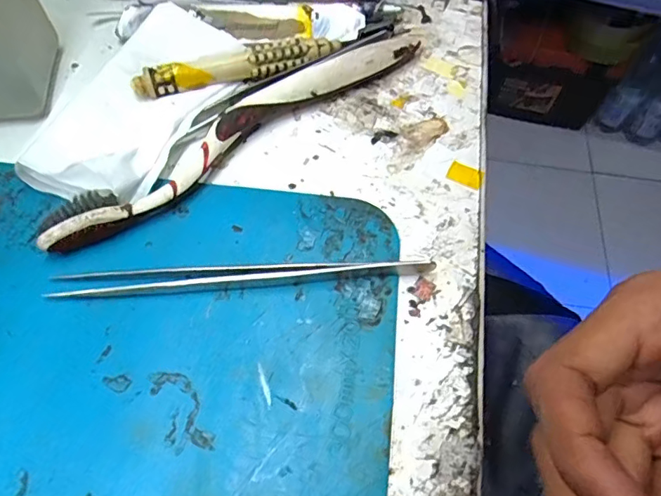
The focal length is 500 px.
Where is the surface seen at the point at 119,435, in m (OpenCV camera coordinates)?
(-0.063, 0.056, 0.150)

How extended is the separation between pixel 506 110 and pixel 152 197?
1.370m

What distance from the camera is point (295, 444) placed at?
0.149 meters

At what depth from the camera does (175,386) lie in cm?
15.7

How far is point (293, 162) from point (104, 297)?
0.088m

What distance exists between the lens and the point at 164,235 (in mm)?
186

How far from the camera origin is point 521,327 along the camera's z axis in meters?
0.441

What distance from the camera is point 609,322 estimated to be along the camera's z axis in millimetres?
138

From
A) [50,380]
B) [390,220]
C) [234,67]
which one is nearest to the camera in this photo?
[50,380]

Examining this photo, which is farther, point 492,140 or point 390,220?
point 492,140

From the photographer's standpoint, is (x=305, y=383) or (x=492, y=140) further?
(x=492, y=140)

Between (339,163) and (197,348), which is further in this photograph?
(339,163)

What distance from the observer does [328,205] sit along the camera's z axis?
19.3 centimetres

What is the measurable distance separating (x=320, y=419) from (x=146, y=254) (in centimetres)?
8.5

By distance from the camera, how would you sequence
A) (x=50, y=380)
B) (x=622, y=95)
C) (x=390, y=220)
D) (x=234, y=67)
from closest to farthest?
(x=50, y=380) < (x=390, y=220) < (x=234, y=67) < (x=622, y=95)

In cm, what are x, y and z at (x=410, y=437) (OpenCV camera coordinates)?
(2.4, 5.7, 15.2)

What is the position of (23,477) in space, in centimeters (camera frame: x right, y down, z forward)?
(-8.8, 6.6, 14.4)

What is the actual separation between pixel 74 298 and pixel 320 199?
0.309 ft

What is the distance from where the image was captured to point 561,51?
116.7 centimetres

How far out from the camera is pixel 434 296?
17.5 cm

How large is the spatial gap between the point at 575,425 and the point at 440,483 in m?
0.044

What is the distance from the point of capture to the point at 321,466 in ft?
0.480

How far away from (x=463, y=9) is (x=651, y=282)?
0.598 ft
